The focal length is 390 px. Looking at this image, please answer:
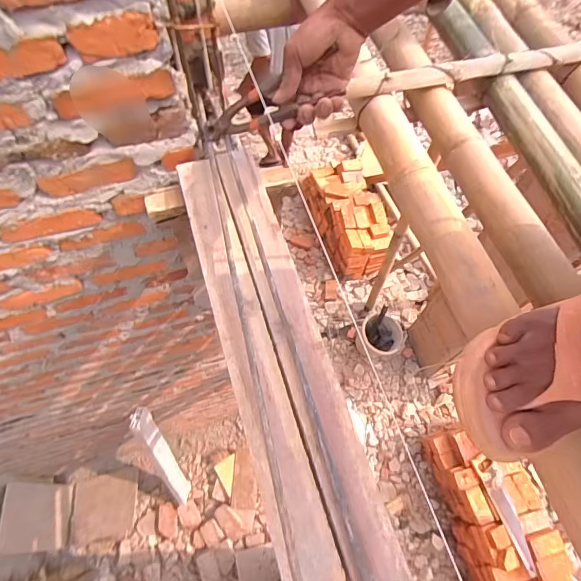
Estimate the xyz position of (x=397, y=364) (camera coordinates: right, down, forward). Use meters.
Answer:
(0.657, 0.452, 2.420)

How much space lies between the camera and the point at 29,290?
2.500 ft

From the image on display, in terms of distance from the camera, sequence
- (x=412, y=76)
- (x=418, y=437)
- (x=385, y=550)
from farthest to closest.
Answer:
1. (x=418, y=437)
2. (x=412, y=76)
3. (x=385, y=550)

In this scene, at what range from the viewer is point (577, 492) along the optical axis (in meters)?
0.37

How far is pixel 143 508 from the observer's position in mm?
2064

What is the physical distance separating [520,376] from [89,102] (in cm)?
57.7

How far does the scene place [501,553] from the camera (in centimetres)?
169.1

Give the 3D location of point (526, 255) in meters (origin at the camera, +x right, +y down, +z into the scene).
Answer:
(0.280, -0.042, 0.469)

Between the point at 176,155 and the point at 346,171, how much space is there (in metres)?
2.14

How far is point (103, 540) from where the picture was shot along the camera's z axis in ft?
6.43

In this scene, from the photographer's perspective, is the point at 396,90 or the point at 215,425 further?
the point at 215,425

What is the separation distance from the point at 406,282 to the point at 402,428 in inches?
38.20

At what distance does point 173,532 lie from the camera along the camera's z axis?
202.3 cm

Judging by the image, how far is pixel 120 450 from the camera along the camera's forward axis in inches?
83.65

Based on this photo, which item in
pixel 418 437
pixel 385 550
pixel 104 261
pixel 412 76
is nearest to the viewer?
pixel 385 550

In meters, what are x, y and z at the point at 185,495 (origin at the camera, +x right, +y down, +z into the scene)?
(-0.558, 1.088, 2.096)

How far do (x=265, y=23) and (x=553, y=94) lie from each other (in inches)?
21.39

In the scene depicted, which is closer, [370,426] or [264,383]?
[264,383]

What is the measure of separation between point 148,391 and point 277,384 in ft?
3.74

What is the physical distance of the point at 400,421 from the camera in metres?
2.28

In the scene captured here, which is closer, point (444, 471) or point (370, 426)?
point (444, 471)

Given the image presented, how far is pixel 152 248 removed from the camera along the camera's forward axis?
0.77 meters

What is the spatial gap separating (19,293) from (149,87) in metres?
0.50
